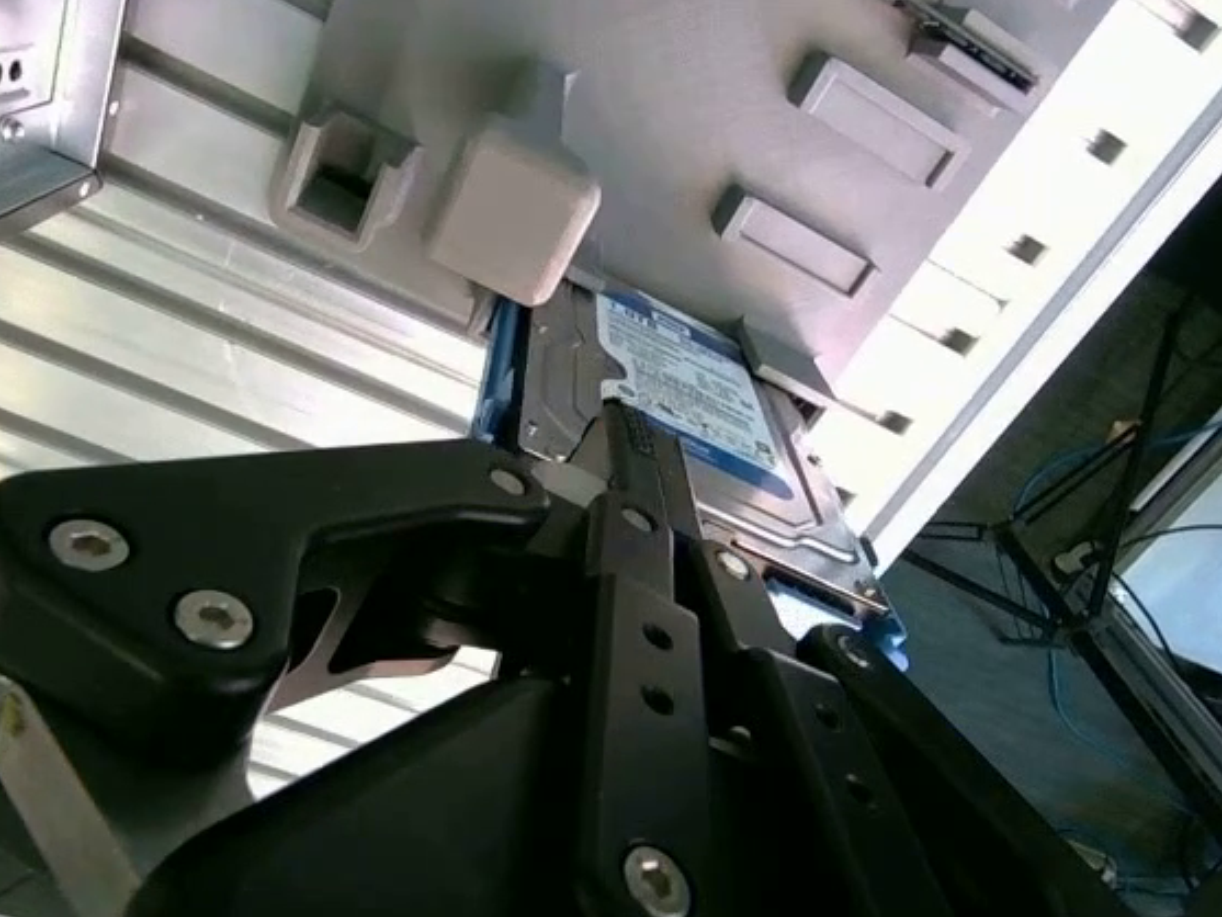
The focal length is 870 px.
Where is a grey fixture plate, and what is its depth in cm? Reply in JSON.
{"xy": [683, 115], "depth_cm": 28.5}
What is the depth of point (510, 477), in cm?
12.1
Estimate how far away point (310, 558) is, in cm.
8.8
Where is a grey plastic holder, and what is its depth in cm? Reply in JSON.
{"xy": [341, 187], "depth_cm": 28.6}
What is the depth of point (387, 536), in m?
0.098
